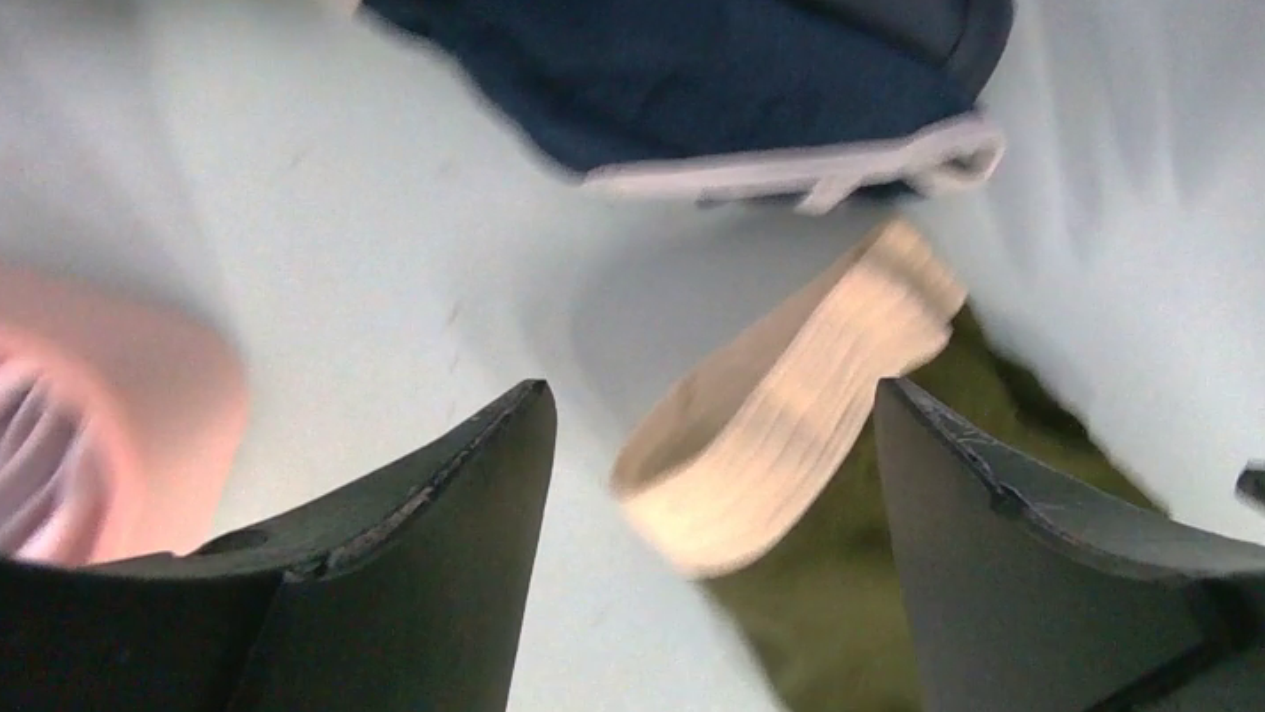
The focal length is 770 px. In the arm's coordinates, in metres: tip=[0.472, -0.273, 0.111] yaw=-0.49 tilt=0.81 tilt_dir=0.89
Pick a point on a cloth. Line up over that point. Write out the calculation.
Cloth: pixel (744, 480)
Where the gripper would land: (656, 339)
Error right in the image ≈ 0.019 m
Error up in the image ≈ -0.033 m
Image right, in the arm's axes = (cos(yaw), sin(yaw)) = (cos(-0.49), sin(-0.49)) = (0.882, -0.471)
Image up, in the arm's axes = (-sin(yaw), cos(yaw)) = (0.471, 0.882)
Move = error right × image right + error up × image up = 0.019 × (0.882, -0.471) + (-0.033) × (0.471, 0.882) = (0.001, -0.038) m
New position = tip + move = (0.472, -0.273) + (0.001, -0.038) = (0.473, -0.311) m
Length of the move = √(0.001² + (-0.038)²) = 0.038 m
Lined up before moving (within 0.02 m)? 0.038 ≥ 0.02, so no
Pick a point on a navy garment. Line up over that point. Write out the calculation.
Navy garment: pixel (628, 43)
Where the gripper would land: (656, 339)
Error right in the image ≈ -0.011 m
Error up in the image ≈ 0.082 m
Image right, in the arm's axes = (cos(yaw), sin(yaw)) = (cos(-0.49), sin(-0.49)) = (0.882, -0.471)
Image up, in the arm's axes = (-sin(yaw), cos(yaw)) = (0.471, 0.882)
Move = error right × image right + error up × image up = -0.011 × (0.882, -0.471) + 0.082 × (0.471, 0.882) = (0.029, 0.078) m
New position = tip + move = (0.472, -0.273) + (0.029, 0.078) = (0.501, -0.195) m
Length of the move = √(0.029² + 0.078²) = 0.083 m
Lined up before moving (within 0.02 m)? 0.083 ≥ 0.02, so no
